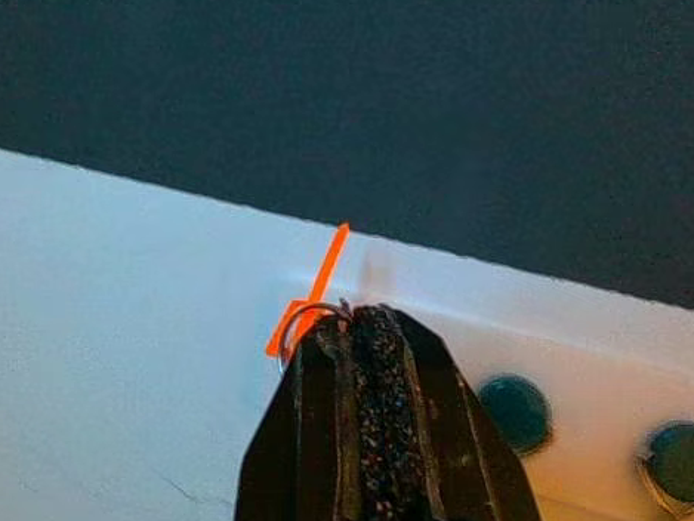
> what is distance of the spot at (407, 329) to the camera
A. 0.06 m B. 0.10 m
B
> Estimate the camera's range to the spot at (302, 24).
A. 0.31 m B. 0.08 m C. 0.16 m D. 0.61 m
C
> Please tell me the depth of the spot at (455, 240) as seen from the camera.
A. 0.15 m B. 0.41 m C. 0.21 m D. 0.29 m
A
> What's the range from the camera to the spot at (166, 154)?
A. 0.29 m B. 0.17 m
B
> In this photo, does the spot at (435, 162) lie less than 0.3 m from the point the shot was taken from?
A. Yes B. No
A
